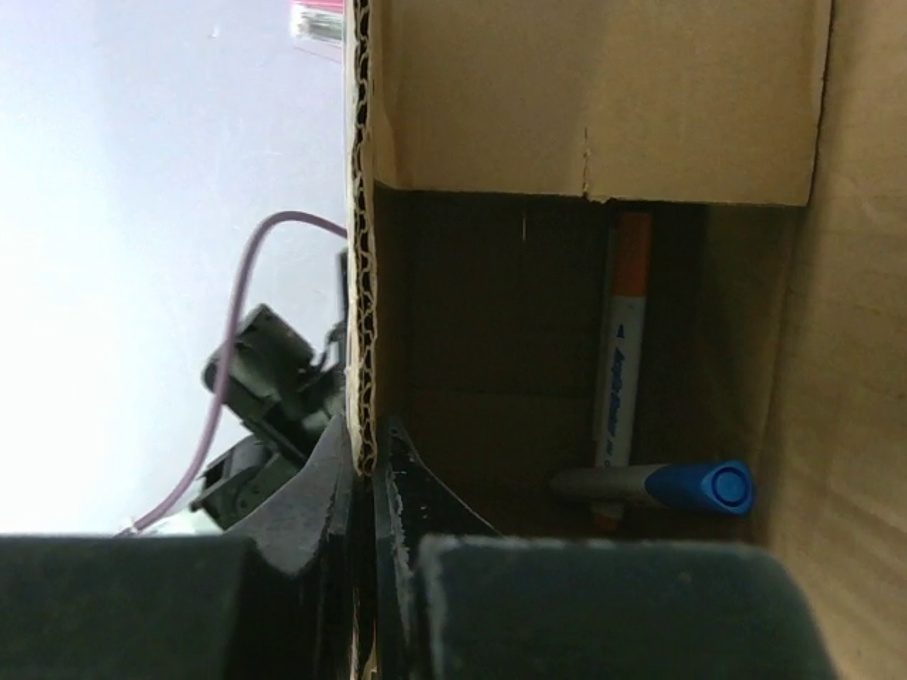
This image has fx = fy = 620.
> The blue marker cap: how wide?
about 1.3 cm
> I'm trying to tell which is farther from the camera, the brown corrugated-cardboard express box or the blue marker cap.
the blue marker cap
